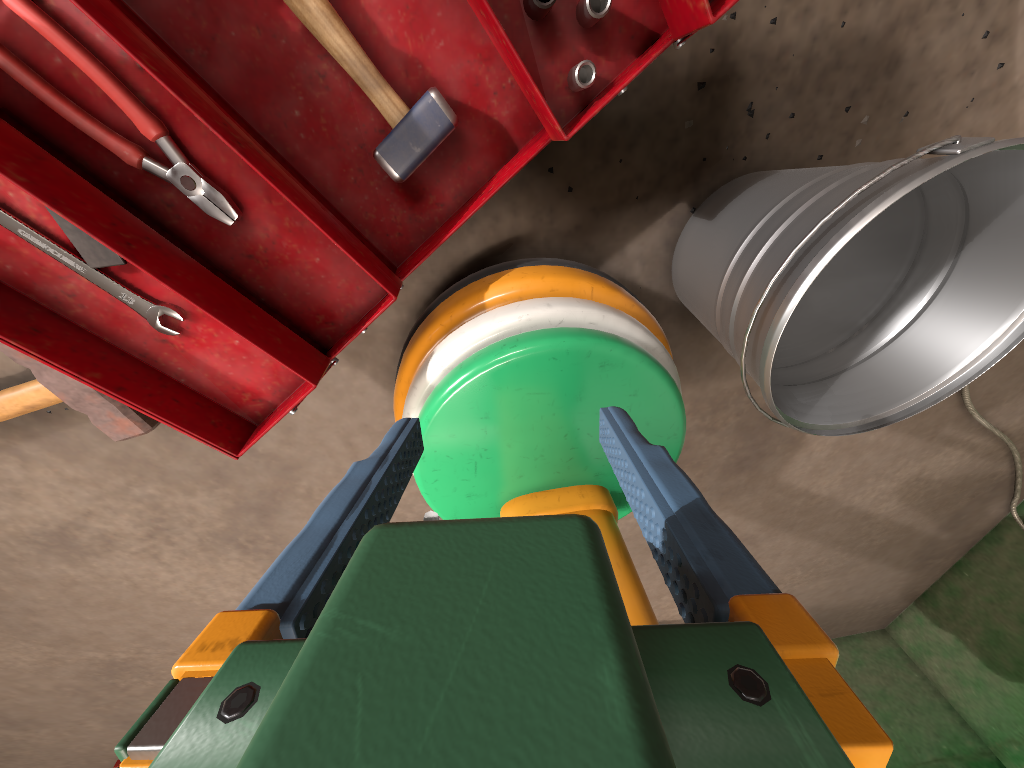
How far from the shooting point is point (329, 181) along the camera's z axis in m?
0.43

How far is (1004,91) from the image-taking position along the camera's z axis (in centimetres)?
47.2

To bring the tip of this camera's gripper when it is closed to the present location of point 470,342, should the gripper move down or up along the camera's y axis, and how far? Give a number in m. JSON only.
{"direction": "up", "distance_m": 0.066}

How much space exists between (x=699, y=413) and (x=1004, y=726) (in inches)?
68.22

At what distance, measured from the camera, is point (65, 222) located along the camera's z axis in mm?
280

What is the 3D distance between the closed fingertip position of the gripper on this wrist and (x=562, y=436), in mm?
279

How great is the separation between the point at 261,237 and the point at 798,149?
2.146 ft

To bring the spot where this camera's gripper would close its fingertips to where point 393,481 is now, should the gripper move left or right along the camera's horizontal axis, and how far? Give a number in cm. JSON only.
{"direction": "left", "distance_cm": 4.0}

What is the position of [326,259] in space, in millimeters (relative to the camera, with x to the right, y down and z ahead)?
(-191, -128, 375)

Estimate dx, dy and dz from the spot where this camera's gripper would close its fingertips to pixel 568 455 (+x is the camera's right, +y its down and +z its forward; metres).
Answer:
(0.071, 0.069, 0.288)

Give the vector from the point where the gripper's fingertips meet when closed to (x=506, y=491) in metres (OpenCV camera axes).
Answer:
(-0.006, 0.120, 0.310)

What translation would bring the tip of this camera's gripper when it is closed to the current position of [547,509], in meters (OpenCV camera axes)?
(0.046, 0.138, 0.294)

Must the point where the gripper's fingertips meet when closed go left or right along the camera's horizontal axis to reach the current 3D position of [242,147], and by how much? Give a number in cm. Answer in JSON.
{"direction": "left", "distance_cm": 21.3}

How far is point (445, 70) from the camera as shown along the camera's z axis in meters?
0.39

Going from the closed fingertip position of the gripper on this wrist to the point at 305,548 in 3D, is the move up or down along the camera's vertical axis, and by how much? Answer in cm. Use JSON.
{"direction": "down", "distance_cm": 2.0}

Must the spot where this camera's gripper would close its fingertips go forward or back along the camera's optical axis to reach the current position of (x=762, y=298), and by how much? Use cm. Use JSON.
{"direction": "forward", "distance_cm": 15.9}

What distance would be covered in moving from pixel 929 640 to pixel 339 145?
2406 mm

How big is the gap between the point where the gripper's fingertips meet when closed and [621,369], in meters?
0.26

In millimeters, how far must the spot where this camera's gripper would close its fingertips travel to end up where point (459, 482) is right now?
314

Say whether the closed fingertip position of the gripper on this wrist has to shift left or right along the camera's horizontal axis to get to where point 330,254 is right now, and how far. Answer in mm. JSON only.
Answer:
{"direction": "left", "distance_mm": 185}
